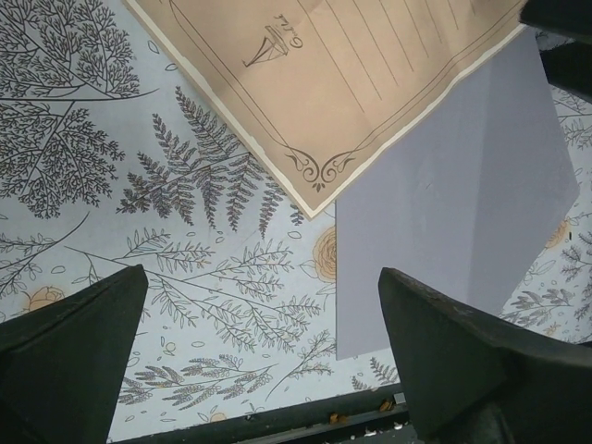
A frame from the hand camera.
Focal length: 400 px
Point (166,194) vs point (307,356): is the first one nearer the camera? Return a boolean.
true

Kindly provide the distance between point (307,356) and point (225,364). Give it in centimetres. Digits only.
5.8

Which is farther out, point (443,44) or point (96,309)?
point (443,44)

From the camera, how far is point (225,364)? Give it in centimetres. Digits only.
25.2

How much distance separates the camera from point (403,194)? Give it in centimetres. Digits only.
26.6

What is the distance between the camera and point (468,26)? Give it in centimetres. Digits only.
24.9

